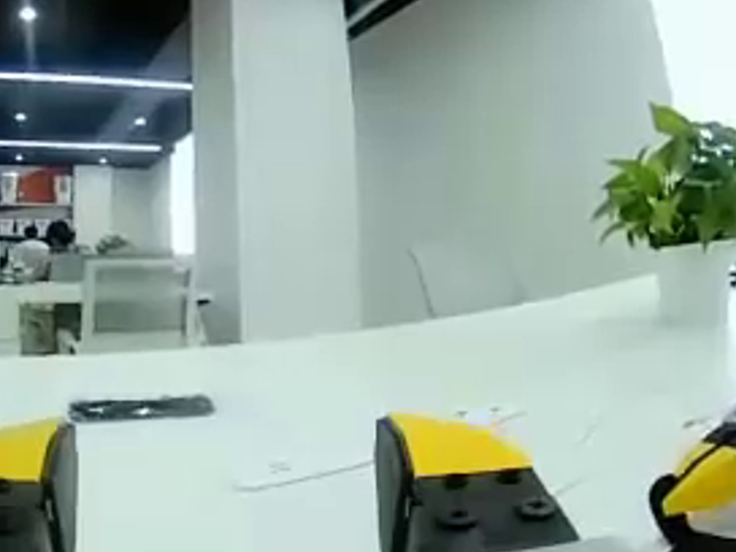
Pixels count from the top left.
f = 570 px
Guess how far the potted plant at (696, 188) is from the lens.
a. 2.6 feet
b. 1.7 feet
a
Depth estimate for the long white strip at (296, 466), please.
a. 1.0 feet
b. 1.4 feet
b
How far off is the potted plant at (696, 188) from the long white strip at (296, 466)?
a. 2.4 feet
b. 4.8 feet
a
What distance separates the point at (39, 52) from the camera?
a. 22.5 feet
b. 42.0 feet
c. 12.0 feet
d. 6.5 feet
c
